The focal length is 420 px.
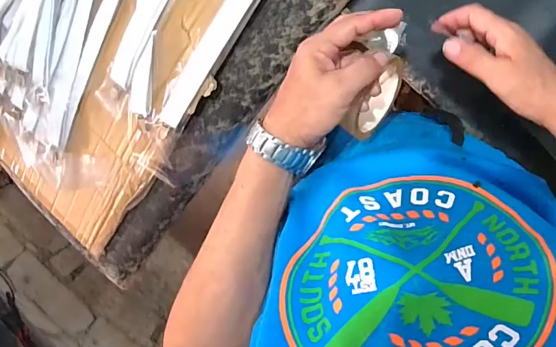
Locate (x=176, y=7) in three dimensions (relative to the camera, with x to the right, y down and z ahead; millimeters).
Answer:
(-131, -198, 479)

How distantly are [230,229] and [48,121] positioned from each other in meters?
0.403

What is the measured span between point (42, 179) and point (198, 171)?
0.299 meters

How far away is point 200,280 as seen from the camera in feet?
1.157

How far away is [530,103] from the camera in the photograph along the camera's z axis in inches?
11.20

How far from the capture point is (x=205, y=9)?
0.472 m

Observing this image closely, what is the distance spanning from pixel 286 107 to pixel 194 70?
0.197 metres

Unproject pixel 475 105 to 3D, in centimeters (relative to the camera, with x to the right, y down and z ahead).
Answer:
(24.5, -8.3, 48.0)

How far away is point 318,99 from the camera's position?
1.074 ft

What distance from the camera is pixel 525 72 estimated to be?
0.281 meters

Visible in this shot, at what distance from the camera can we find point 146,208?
0.622m

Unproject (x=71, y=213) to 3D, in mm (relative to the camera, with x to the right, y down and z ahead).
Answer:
(-356, 74, 656)

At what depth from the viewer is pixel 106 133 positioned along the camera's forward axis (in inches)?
22.83

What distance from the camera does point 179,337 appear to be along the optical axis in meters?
0.343

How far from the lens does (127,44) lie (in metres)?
0.508
